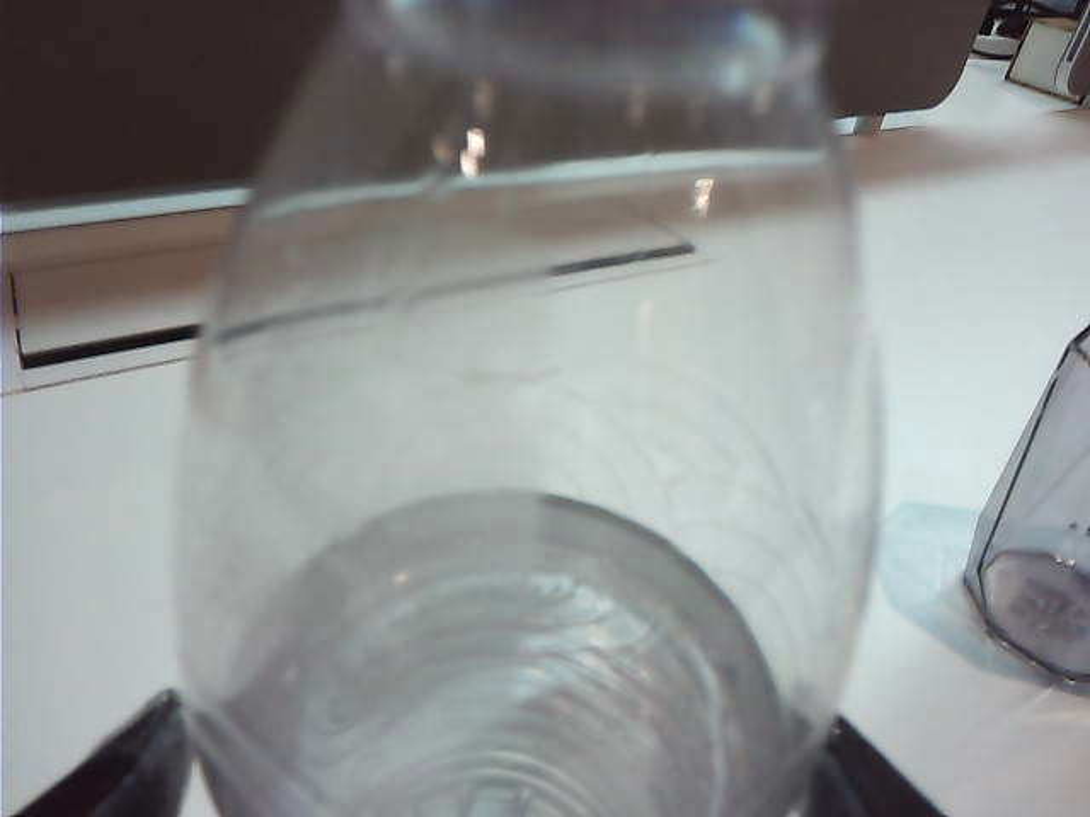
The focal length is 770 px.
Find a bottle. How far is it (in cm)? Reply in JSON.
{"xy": [530, 426], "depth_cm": 30.1}
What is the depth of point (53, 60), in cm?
37.2
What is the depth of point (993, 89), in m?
0.938
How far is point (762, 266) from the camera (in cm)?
45.8
